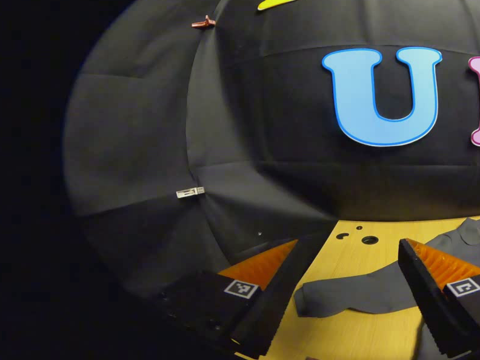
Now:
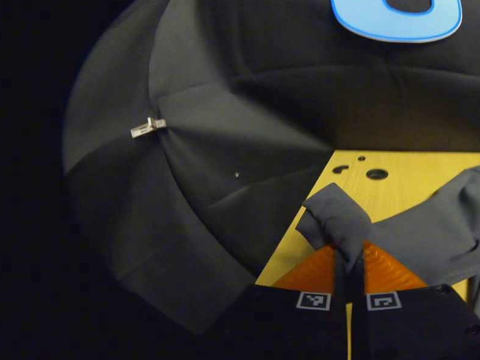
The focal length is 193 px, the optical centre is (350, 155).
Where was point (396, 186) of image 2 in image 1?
[383, 249]
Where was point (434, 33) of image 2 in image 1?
[414, 135]
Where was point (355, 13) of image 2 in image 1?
[353, 122]
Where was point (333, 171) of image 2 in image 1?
[336, 237]
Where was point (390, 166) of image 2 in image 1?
[380, 234]
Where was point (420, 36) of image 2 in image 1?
[402, 139]
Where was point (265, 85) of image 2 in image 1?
[286, 171]
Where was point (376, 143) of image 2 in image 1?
[371, 216]
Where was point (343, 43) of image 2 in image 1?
[345, 145]
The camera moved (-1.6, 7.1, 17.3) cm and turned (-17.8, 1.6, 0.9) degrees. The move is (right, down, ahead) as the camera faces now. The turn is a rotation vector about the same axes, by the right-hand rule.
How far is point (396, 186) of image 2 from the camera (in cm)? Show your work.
Same point in image 1: (383, 249)
Lens distortion: too large to triangulate
Depth by eye ≈ 41.0 cm
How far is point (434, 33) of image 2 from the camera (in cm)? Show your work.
Same point in image 1: (414, 135)
Lens distortion: too large to triangulate
Depth by eye ≈ 29.9 cm
